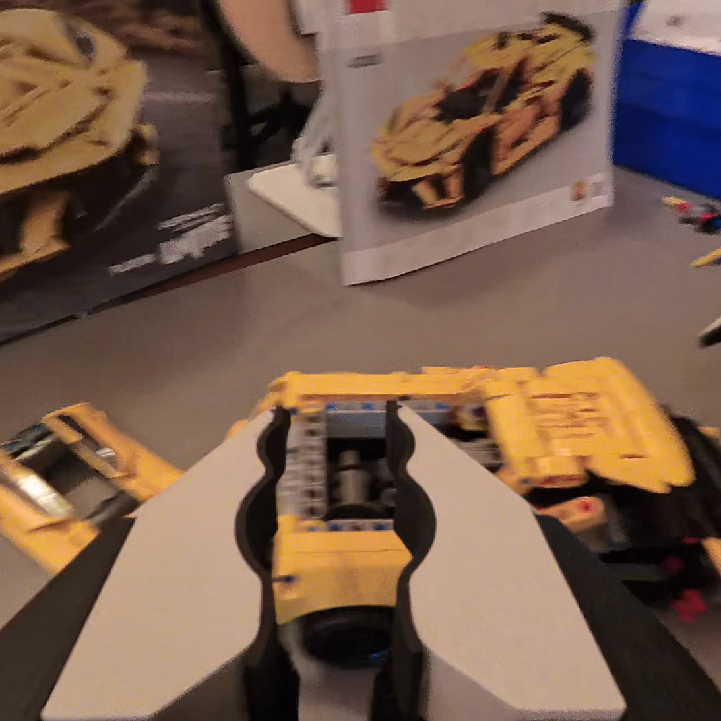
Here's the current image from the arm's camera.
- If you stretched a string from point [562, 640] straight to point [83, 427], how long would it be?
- 25.7 cm
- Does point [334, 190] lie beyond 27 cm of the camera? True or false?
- True
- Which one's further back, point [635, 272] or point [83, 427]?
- Point [635, 272]
